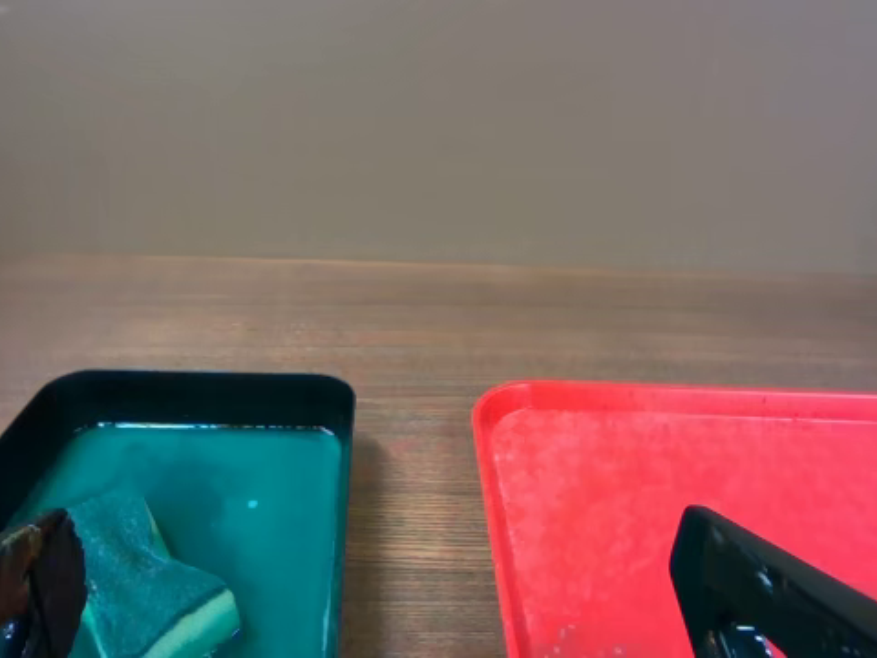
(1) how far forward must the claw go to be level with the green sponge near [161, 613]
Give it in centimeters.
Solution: approx. 8.6 centimeters
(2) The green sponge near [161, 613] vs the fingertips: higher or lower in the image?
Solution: lower
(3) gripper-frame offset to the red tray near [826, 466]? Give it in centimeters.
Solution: right: 26.7 centimeters, then down: 15.5 centimeters, then forward: 20.9 centimeters
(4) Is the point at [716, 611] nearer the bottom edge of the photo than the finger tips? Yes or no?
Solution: yes
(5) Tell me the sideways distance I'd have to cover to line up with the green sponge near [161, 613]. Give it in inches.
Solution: left: 3.3 inches
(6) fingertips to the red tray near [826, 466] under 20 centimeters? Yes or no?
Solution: no
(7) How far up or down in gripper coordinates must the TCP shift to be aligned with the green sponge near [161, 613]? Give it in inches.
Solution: down: 5.0 inches
